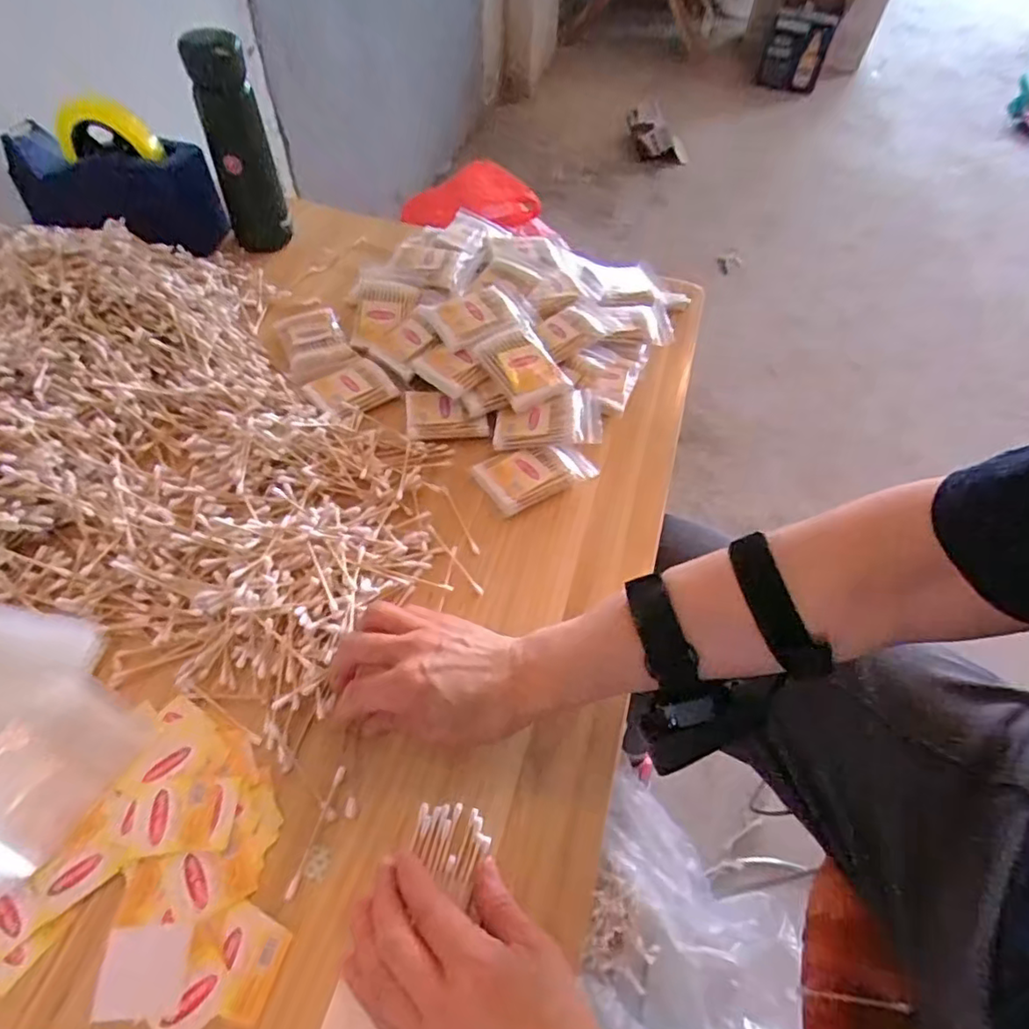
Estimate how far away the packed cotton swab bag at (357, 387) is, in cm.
59.8
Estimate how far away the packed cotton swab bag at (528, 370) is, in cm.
57.3
